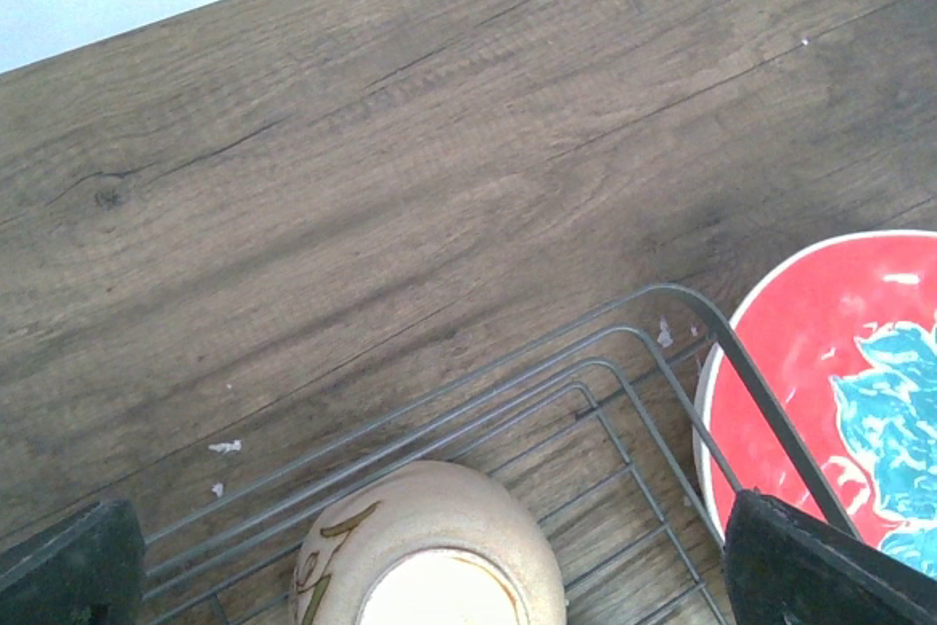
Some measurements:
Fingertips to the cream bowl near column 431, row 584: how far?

13.4 centimetres

